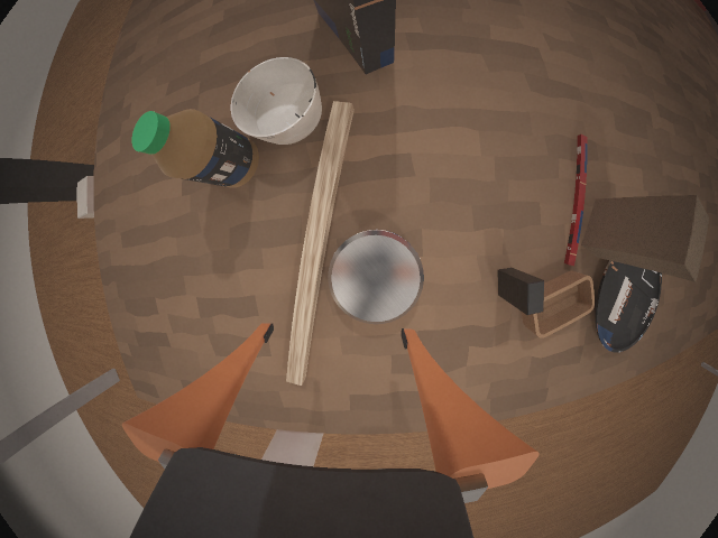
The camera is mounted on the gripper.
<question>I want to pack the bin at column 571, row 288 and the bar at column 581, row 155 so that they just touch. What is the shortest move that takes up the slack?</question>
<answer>approximately 0.3 inches</answer>
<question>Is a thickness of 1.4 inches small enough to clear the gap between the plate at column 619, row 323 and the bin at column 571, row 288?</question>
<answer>no</answer>
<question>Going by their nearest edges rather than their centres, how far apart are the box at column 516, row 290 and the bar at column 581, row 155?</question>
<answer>approximately 2.8 inches</answer>
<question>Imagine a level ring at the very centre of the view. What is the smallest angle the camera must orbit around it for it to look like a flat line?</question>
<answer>approximately 79°</answer>
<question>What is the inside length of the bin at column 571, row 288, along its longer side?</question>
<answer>approximately 3.0 inches</answer>
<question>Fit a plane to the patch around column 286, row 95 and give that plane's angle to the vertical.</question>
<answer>approximately 90°</answer>
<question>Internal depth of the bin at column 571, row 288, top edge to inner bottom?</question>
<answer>approximately 1.1 inches</answer>
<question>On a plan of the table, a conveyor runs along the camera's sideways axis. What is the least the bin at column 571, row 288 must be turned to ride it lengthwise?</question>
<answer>approximately 21°</answer>
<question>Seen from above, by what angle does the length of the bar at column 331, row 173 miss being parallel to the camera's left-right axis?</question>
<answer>approximately 79°</answer>
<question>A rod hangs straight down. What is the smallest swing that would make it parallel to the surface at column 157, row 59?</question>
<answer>approximately 90°</answer>
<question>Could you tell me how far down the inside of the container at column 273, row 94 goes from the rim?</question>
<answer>approximately 1.7 inches</answer>
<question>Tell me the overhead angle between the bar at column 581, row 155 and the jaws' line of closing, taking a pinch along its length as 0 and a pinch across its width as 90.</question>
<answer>approximately 83°</answer>
